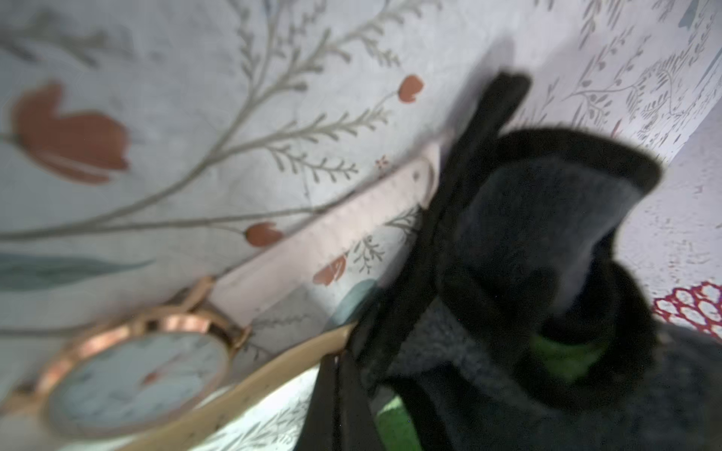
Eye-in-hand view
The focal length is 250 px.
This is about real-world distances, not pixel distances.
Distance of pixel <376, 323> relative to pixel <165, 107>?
From pixel <165, 107> to pixel <376, 323> it is 8.7 centimetres.
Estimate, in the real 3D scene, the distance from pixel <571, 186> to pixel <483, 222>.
The direct distance between pixel <571, 186> and pixel <483, 222> works out to 2.3 centimetres.
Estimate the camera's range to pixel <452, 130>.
From where the picture was taken, pixel <452, 130> is about 7.3 centimetres away.
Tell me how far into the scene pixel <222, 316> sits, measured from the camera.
The camera sees pixel <222, 316> at a depth of 6.2 centimetres.
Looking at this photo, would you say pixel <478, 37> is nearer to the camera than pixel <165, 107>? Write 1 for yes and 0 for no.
0
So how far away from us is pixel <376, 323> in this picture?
The camera is separated from pixel <376, 323> by 9.6 centimetres.
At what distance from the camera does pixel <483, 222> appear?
The distance between the lens and pixel <483, 222> is 7.9 centimetres.
